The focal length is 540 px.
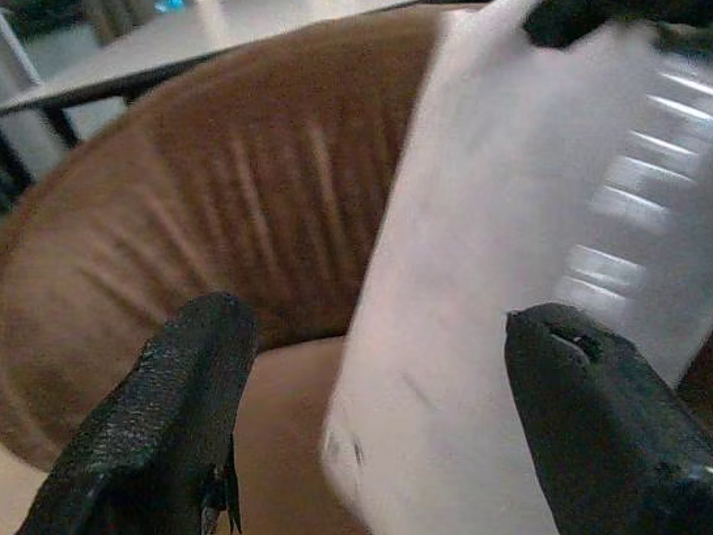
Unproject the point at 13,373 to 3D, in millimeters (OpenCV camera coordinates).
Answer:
(-352, 109, 528)

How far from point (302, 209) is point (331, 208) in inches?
1.36

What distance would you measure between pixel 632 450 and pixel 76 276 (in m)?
0.62

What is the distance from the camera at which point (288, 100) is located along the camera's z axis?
619 millimetres

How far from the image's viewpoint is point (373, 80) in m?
0.59

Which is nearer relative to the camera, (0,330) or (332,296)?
(0,330)

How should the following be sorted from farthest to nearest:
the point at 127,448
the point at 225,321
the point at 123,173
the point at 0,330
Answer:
1. the point at 123,173
2. the point at 0,330
3. the point at 225,321
4. the point at 127,448

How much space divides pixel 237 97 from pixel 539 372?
1.992 ft

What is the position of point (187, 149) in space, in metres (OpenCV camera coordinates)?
(-0.201, -0.140, 0.631)

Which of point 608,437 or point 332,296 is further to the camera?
point 332,296

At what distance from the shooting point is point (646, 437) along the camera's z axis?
6.3 centimetres

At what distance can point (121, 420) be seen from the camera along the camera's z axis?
6.2cm

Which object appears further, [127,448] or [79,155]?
[79,155]

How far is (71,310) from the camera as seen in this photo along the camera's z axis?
0.57 meters

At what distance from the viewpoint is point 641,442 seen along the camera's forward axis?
6.3 centimetres

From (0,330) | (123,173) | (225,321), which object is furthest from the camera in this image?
(123,173)

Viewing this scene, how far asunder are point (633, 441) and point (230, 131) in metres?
0.62

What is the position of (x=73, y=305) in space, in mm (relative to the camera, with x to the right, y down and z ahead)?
(-309, 42, 570)

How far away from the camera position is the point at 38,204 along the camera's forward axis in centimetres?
59.1

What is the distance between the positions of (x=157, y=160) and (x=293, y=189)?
167mm

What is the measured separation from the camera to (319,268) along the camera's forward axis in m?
0.65

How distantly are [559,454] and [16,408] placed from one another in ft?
1.98

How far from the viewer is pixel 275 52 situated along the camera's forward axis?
63.9 cm
